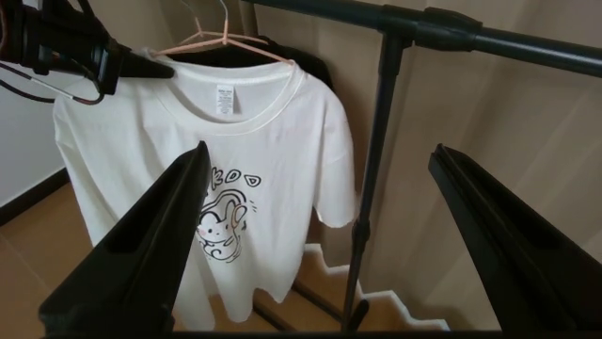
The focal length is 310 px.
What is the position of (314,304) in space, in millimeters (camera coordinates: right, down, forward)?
(66, 547, 1236)

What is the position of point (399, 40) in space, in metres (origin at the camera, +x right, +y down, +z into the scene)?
(0.100, -0.129, 0.301)

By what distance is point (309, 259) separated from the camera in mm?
1361

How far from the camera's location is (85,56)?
338 millimetres

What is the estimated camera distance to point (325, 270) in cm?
132.1

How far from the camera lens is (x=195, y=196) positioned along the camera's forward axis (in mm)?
126

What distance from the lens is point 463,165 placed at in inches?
5.00

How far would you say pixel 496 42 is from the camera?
255 millimetres

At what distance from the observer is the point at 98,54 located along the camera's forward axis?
344 mm

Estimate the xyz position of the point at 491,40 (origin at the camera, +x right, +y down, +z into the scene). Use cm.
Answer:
(16.4, -11.0, 25.6)

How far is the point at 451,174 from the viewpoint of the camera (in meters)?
0.13

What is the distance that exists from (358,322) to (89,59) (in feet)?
3.87

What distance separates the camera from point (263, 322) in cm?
119.6
